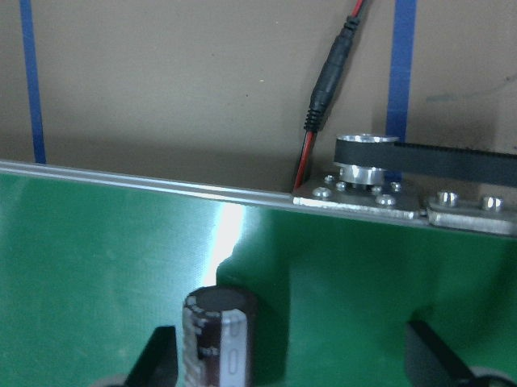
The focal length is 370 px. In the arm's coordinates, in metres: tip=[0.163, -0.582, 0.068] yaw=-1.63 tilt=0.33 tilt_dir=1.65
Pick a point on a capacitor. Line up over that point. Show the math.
Capacitor: pixel (220, 314)
Going straight down, the gripper lands at: (288, 331)
Offset right in the picture ≈ -0.019 m
Offset up in the picture ≈ 0.018 m
Picture right, in the arm's axes = (cos(yaw), sin(yaw)) = (cos(-1.63), sin(-1.63)) = (-0.059, -0.998)
Picture up, in the arm's axes = (-sin(yaw), cos(yaw)) = (0.998, -0.059)
Move = offset right * picture right + offset up * picture up = -0.019 * (-0.059, -0.998) + 0.018 * (0.998, -0.059) = (0.019, 0.018) m
New position = tip + move = (0.163, -0.582) + (0.019, 0.018) = (0.182, -0.564) m
Length of the move = sqrt(0.019^2 + 0.018^2) = 0.026 m
Lined up before the move (within 0.02 m)? 0.026 >= 0.02, so no
